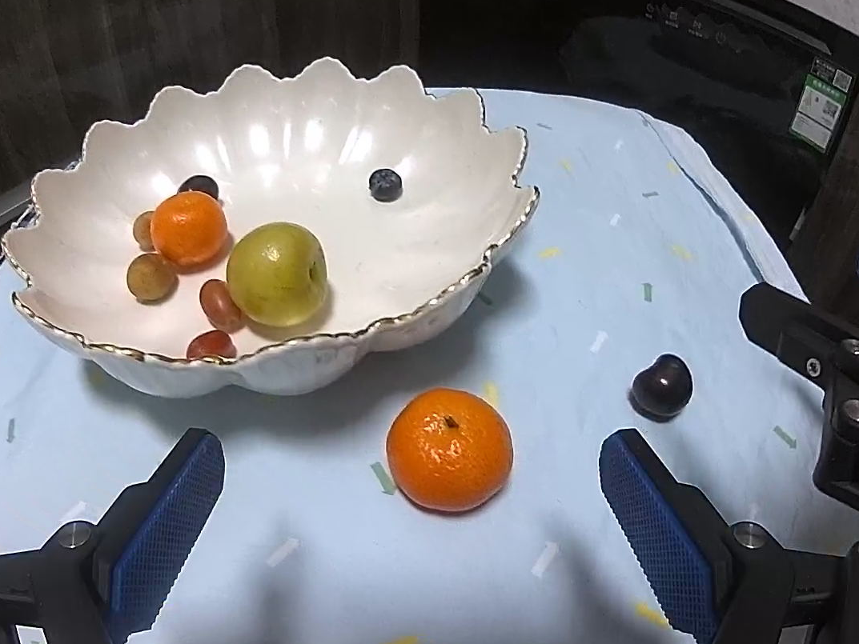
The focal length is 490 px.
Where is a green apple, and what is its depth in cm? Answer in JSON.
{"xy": [277, 274], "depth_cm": 20.4}
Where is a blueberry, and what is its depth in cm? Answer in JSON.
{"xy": [383, 184], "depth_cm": 30.3}
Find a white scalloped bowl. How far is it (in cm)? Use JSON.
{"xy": [290, 148], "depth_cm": 33.7}
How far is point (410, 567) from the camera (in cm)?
15.7
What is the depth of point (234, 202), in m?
0.311
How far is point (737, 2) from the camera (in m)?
0.326
